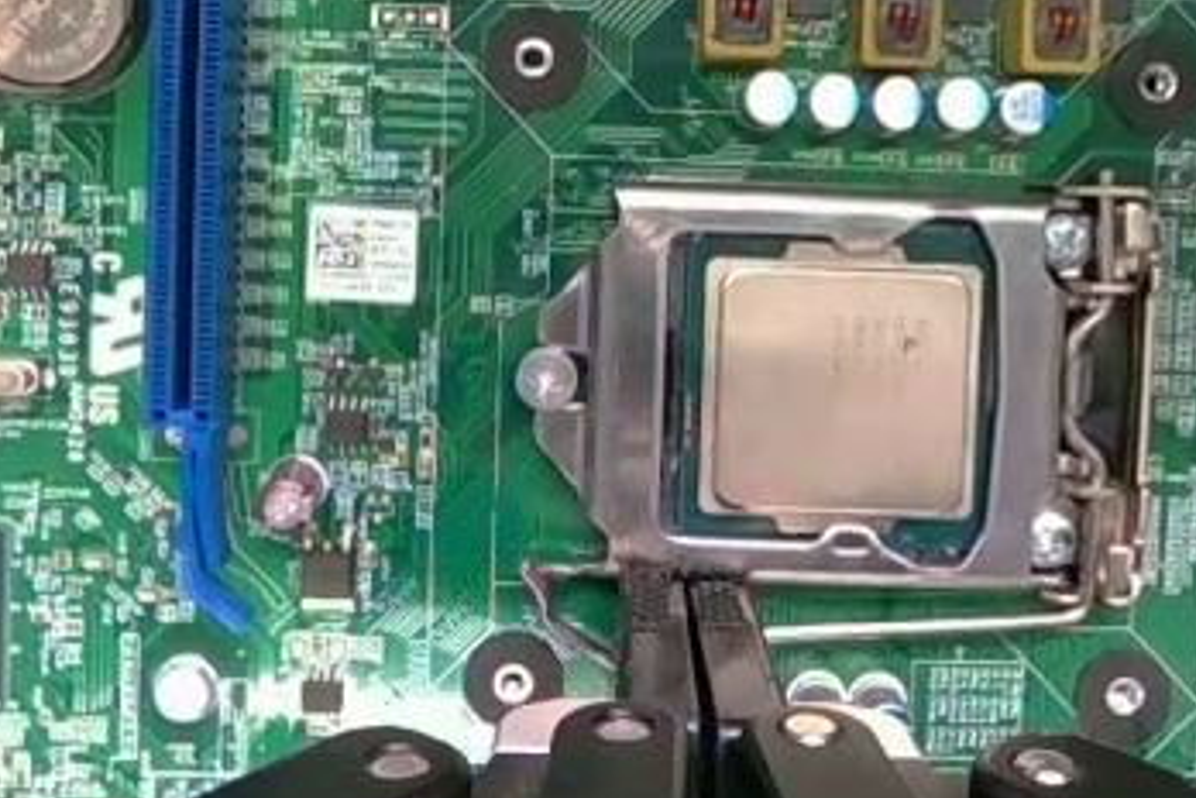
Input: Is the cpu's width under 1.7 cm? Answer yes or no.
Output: No.
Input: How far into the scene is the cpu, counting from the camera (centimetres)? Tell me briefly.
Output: Roughly 15.9 cm.
